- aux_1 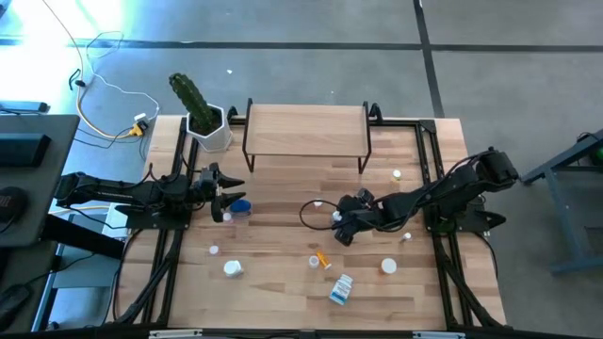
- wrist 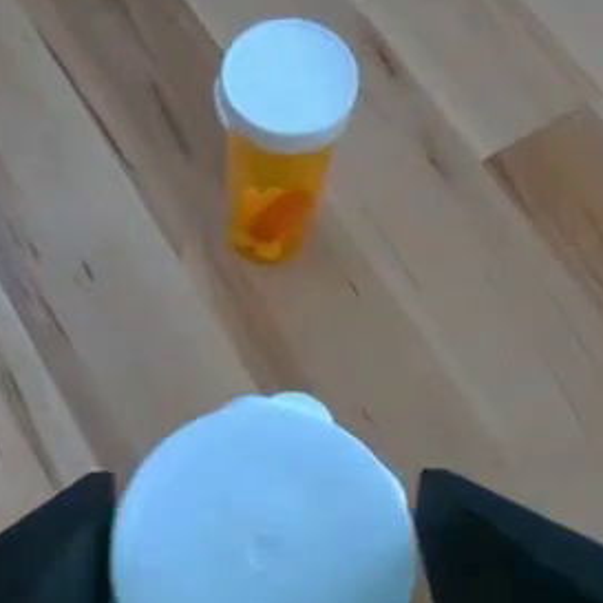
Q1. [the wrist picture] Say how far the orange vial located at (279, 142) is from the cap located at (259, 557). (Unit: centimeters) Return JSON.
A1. {"value_cm": 8.3}

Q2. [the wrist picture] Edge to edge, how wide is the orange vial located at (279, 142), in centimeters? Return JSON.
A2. {"value_cm": 2.3}

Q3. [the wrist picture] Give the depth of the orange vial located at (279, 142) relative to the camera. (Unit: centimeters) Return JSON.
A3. {"value_cm": 13.8}

